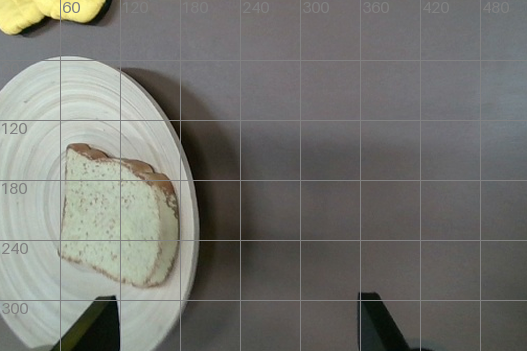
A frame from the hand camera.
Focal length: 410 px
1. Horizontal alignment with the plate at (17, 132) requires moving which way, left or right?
Left
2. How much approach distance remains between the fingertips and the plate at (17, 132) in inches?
10.7 in
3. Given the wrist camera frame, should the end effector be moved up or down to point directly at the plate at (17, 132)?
Up
